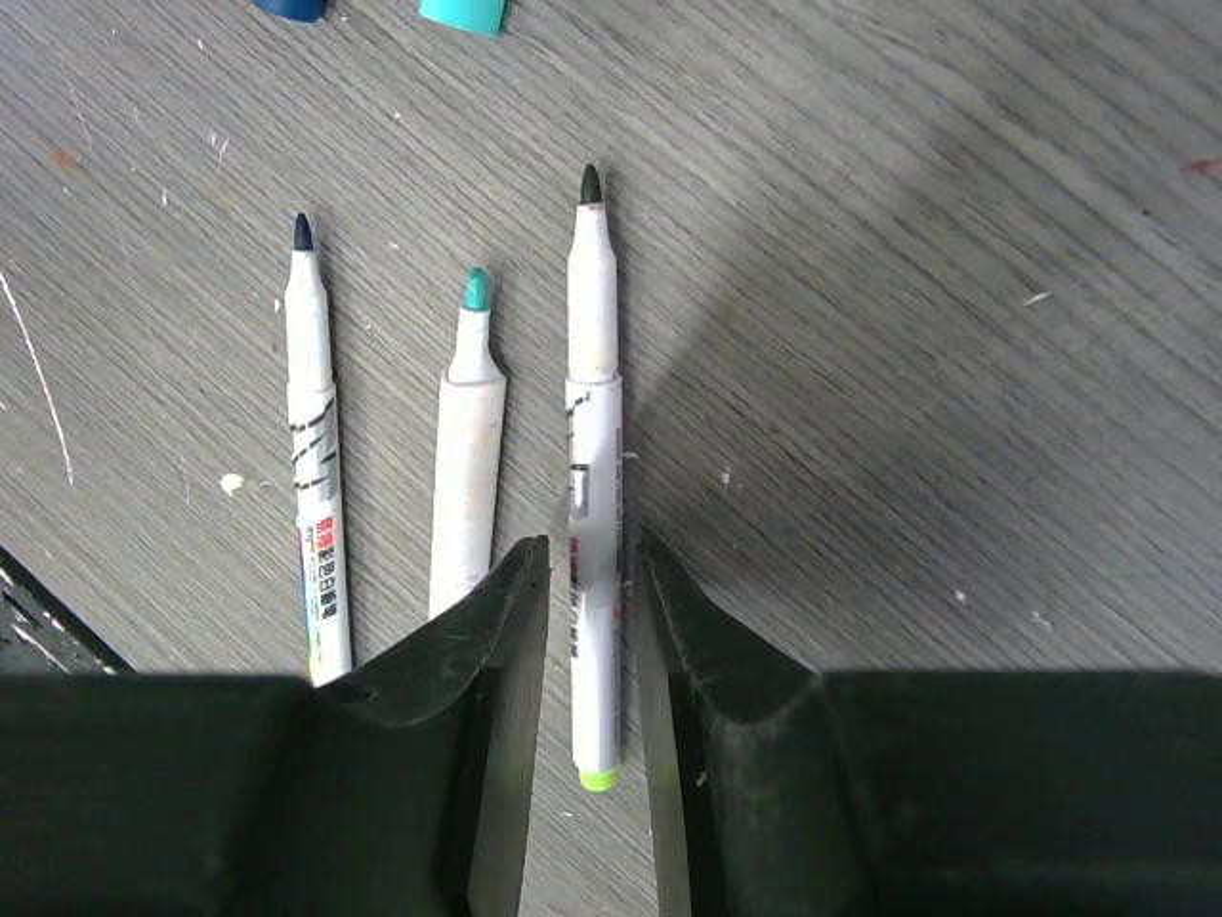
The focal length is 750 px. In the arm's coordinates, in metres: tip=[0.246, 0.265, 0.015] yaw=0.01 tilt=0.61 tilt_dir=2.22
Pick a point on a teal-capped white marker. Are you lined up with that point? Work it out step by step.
Teal-capped white marker: pixel (464, 467)
Spot straight below the gripper: (589, 556)
Gap right in the image ≈ -0.026 m
Gap up in the image ≈ 0.015 m
Image right, in the arm's axes = (cos(yaw), sin(yaw)) = (cos(0.01), sin(0.01)) = (1.000, 0.010)
Image up, in the arm's axes = (-sin(yaw), cos(yaw)) = (-0.010, 1.000)
Move = gap right × image right + gap up × image up = -0.026 × (1.000, 0.010) + 0.015 × (-0.010, 1.000) = (-0.026, 0.015) m
Goal = tip + move = (0.246, 0.265) + (-0.026, 0.015) = (0.220, 0.280) m
Length of the move = √((-0.026)² + 0.015²) = 0.030 m
Lined up (within 0.02 m)? 0.030 ≥ 0.02, so no
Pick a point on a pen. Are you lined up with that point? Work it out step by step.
Pen: pixel (592, 386)
Spot straight below the gripper: (589, 556)
Gap right in the image ≈ 0.003 m
Gap up in the image ≈ 0.036 m
Image right, in the arm's axes = (cos(yaw), sin(yaw)) = (cos(0.01), sin(0.01)) = (1.000, 0.010)
Image up, in the arm's axes = (-sin(yaw), cos(yaw)) = (-0.010, 1.000)
Move = gap right × image right + gap up × image up = 0.003 × (1.000, 0.010) + 0.036 × (-0.010, 1.000) = (0.003, 0.036) m
Goal = tip + move = (0.246, 0.265) + (0.003, 0.036) = (0.249, 0.301) m
Length of the move = √(0.003² + 0.036²) = 0.036 m
Lined up (within 0.02 m)? 0.036 ≥ 0.02, so no
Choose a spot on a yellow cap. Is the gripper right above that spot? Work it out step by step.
Yellow cap: pixel (596, 782)
Spot straight below the gripper: (589, 556)
Gap right in the image ≈ 0.001 m
Gap up in the image ≈ -0.059 m
Image right, in the arm's axes = (cos(yaw), sin(yaw)) = (cos(0.01), sin(0.01)) = (1.000, 0.010)
Image up, in the arm's axes = (-sin(yaw), cos(yaw)) = (-0.010, 1.000)
Move = gap right × image right + gap up × image up = 0.001 × (1.000, 0.010) + (-0.059) × (-0.010, 1.000) = (0.002, -0.059) m
Goal = tip + move = (0.246, 0.265) + (0.002, -0.059) = (0.248, 0.206) m
Length of the move = √(0.002² + (-0.059)²) = 0.059 m
Lined up (within 0.02 m)? 0.059 ≥ 0.02, so no
